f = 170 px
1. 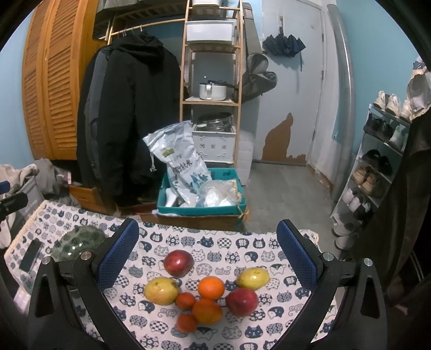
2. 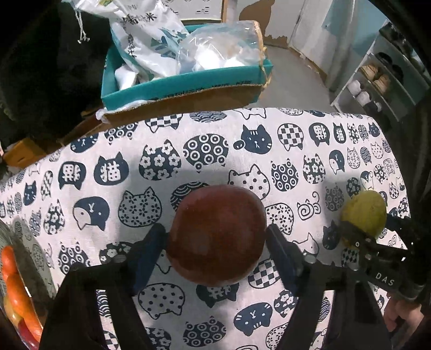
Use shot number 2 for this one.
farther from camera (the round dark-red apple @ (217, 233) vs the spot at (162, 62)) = The spot at (162, 62).
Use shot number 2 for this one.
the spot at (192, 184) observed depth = 15.2 cm.
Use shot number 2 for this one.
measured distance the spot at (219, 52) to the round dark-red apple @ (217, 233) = 34.2 cm.
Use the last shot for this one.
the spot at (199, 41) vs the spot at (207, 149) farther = The spot at (199, 41).
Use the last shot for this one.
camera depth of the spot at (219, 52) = 26.4 cm.
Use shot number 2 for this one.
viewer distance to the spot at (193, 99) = 29.2 cm.
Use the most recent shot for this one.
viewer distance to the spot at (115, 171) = 14.0 cm.
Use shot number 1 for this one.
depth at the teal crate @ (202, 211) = 61.3 cm.
